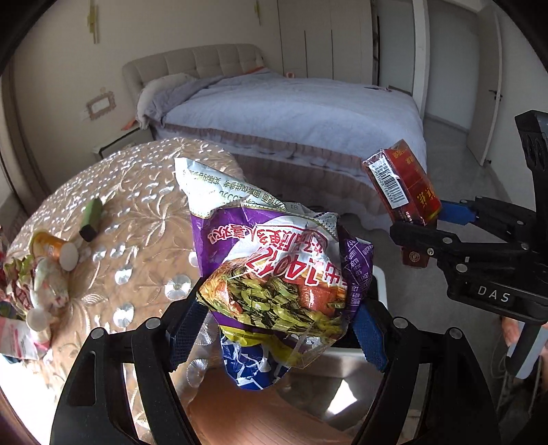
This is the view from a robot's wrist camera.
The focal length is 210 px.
<question>Locate the round table and estimate the distance from the camera (metres).</question>
<answer>(137,205), 0.244 m</answer>
<question>Where in the image can you see the crumpled noodle wrapper?</question>
<answer>(274,274)</answer>
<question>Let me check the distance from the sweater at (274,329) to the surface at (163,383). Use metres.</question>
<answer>No sweater in this image.</answer>
<question>Distance of the surface at (124,204) relative to the surface at (184,112)? Use metres.</question>
<answer>1.168 m.</answer>
<question>Distance of the surface at (423,304) relative to the surface at (372,207)? Use metres.</question>
<answer>0.435 m.</answer>
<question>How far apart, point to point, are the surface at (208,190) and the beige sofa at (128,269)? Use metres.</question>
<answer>Not found.</answer>
